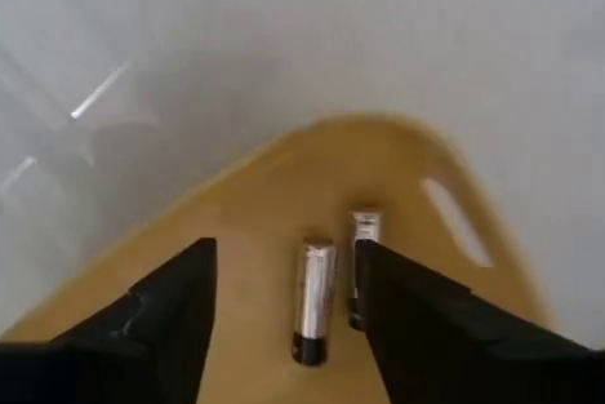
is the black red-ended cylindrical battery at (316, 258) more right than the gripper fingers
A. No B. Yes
B
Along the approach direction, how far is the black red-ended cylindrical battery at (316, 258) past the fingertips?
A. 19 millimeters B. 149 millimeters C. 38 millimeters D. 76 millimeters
C
